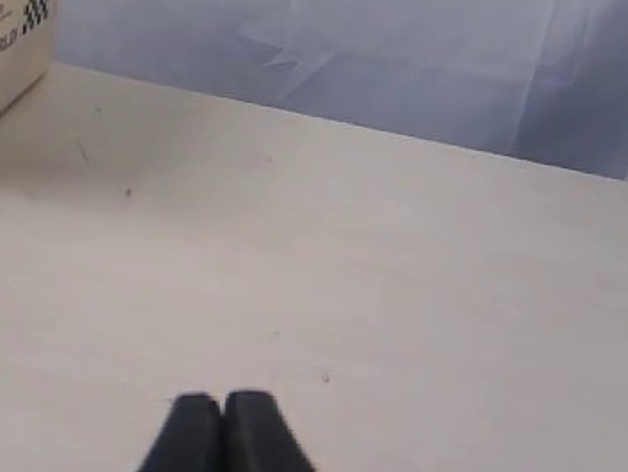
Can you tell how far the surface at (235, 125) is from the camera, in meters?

Roughly 0.637 m.

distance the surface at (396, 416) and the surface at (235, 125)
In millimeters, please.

Roughly 296 mm.

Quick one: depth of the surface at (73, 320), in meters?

Roughly 0.412 m.

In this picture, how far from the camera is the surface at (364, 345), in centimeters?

Roughly 45.0 cm.

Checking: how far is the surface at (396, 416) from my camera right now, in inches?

Roughly 16.2 in.

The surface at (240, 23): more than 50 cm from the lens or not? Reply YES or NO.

YES.

